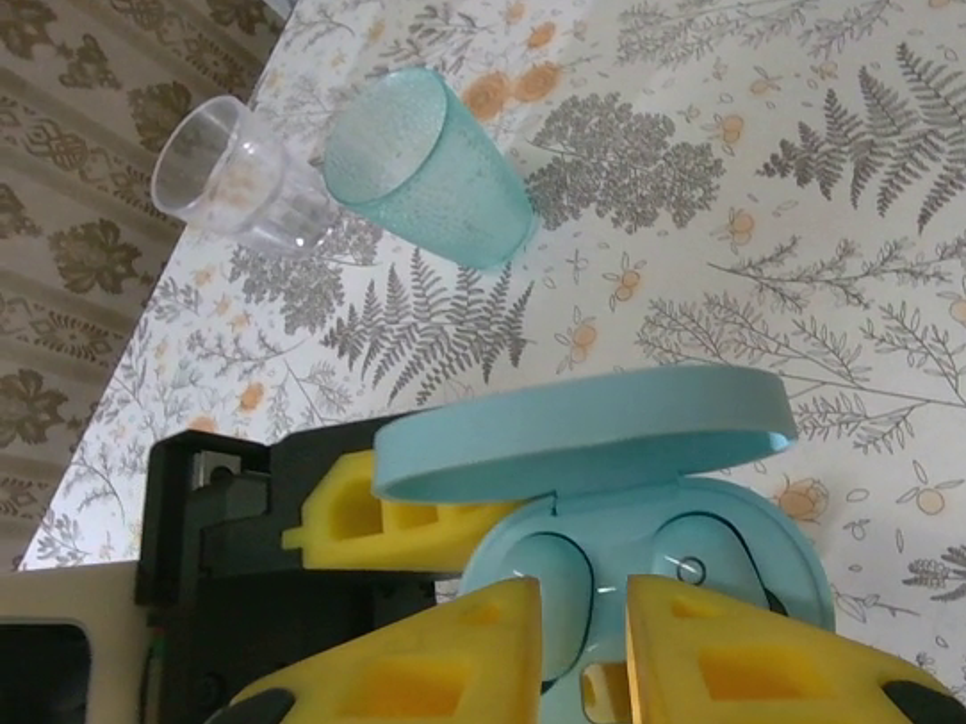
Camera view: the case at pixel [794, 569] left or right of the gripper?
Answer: Right
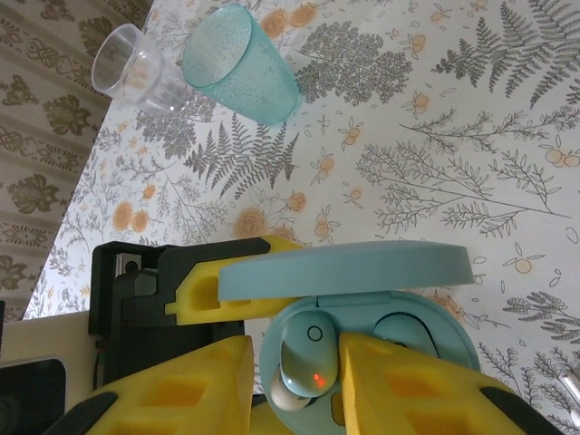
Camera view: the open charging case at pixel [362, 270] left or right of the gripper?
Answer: Right
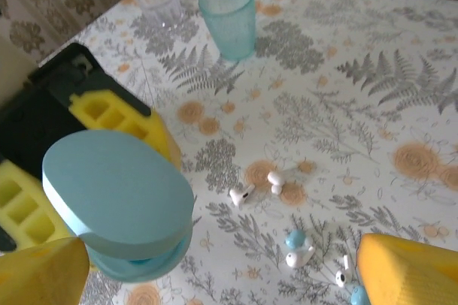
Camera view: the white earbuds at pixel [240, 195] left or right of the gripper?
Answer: Right
